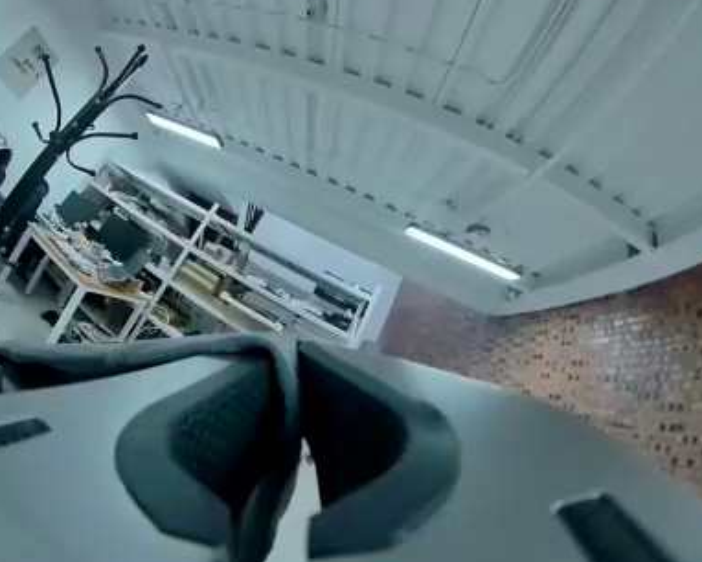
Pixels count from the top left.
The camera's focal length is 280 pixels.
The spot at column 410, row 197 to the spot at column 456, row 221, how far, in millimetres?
I get 540 millimetres.
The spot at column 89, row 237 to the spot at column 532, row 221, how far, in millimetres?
I get 4335 millimetres.
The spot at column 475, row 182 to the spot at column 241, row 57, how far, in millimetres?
I get 2119 millimetres.
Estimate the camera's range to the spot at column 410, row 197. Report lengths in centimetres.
Maybe 274.2 centimetres.
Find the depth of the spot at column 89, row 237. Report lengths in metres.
The spot at column 89, row 237 sits about 2.094 metres away.
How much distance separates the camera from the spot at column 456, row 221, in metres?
It's 2.819 metres away.
